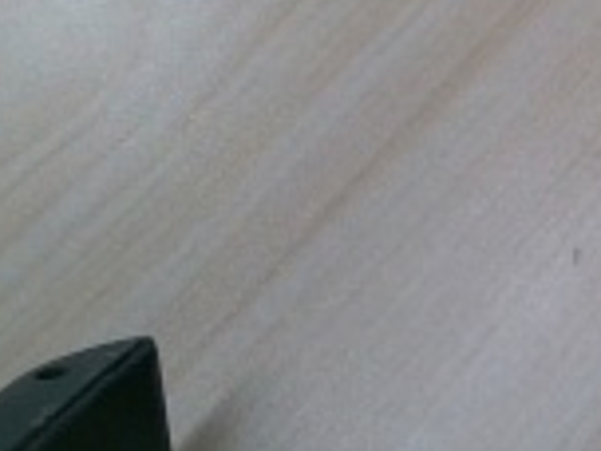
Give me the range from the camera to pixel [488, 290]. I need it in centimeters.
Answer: roughly 10.8 centimetres
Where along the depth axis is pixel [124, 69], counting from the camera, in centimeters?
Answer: roughly 14.1 centimetres
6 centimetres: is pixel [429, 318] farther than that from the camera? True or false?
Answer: true
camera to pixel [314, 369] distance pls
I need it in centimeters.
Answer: roughly 10.8 centimetres
